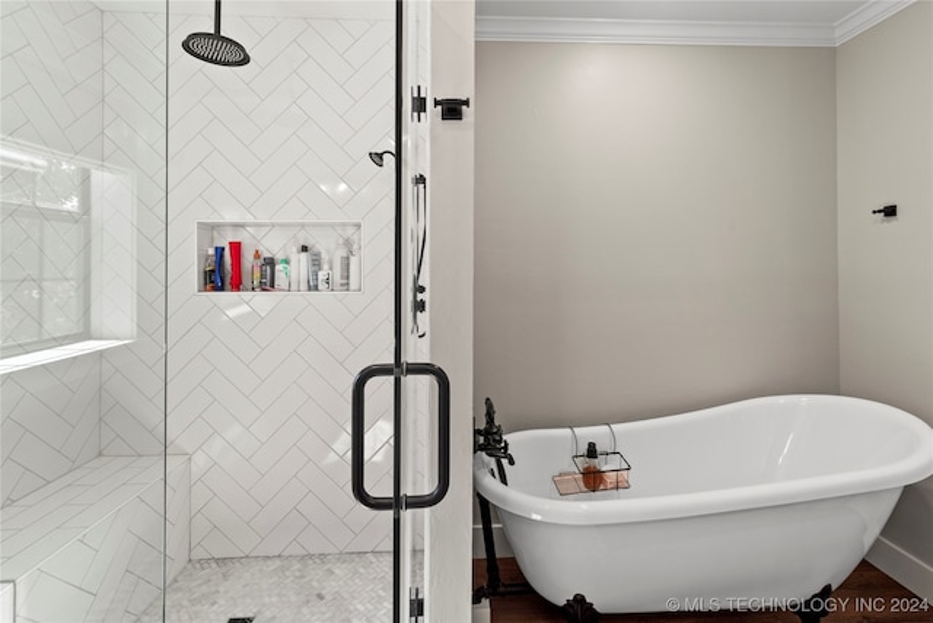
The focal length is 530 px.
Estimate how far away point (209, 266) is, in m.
2.291
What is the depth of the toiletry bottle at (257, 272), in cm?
231.2
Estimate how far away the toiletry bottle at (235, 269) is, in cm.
229.9
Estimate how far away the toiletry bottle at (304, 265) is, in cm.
234.2
